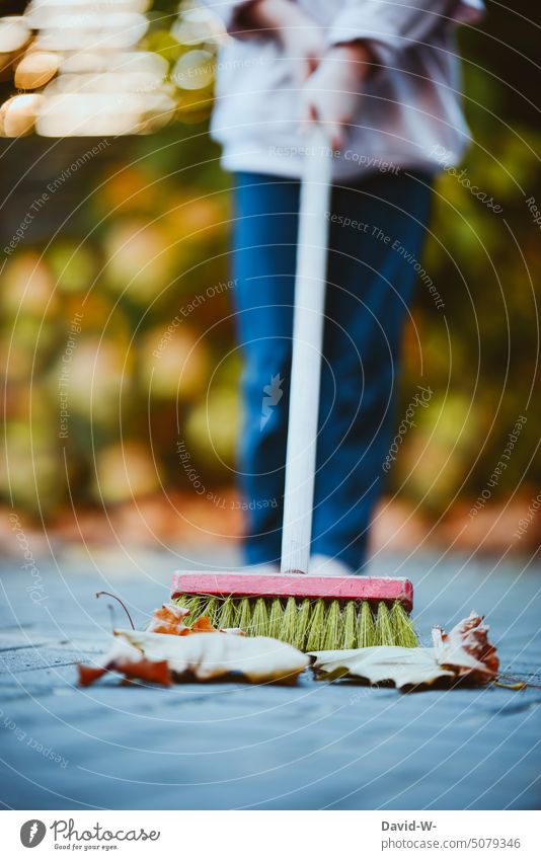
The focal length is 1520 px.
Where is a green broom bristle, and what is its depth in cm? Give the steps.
Location: (307, 621)
Endpoints: (175, 601), (414, 633)
Size in the image = √((414 - 175)² + (633 - 601)²) = 241 px
Real size ≈ 22.9 cm
Depth = focal length · real size / size in the image = 1520 · 22.9 / 241 = 144.4 cm
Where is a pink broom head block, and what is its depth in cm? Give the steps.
Location: (295, 588)
Endpoints: (173, 581), (412, 592)
Size in the image = √((412 - 173)² + (592 - 581)²) = 239 px
Real size ≈ 22.8 cm
Depth = focal length · real size / size in the image = 1520 · 22.8 / 239 = 145.0 cm
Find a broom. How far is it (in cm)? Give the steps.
Location: (293, 587)
Endpoints: (301, 647), (317, 129)
Size in the image = √((317 - 301)² + (647 - 129)²) = 518 px
Real size ≈ 49.8 cm
Depth = focal length · real size / size in the image = 1520 · 49.8 / 518 = 146.1 cm
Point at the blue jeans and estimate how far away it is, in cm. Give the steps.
Location: (348, 349)
Endpoints: (311, 550), (338, 185)
Size in the image = √((338 - 311)² + (550 - 185)²) = 366 px
Real size ≈ 39.8 cm
Depth = focal length · real size / size in the image = 1520 · 39.8 / 366 = 165.3 cm
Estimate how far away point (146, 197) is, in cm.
178.4
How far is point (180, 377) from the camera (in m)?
1.801
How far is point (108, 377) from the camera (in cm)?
179.6
